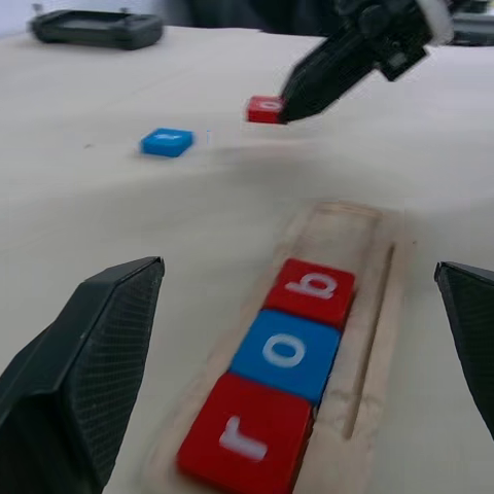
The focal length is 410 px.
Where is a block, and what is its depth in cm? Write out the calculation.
Location: (244, 443)
Opposite edges: (195, 420), (300, 458)
Size in pixels = sqrt((300 - 195)^2 + (458 - 420)^2) = 112 px
Real size: about 3.0 cm
Distance = focal length * real size / size in pixels = 410 * 3.0 / 112 = 11.0 cm
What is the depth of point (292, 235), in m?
0.197
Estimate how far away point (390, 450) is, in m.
0.118
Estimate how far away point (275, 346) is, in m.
0.134
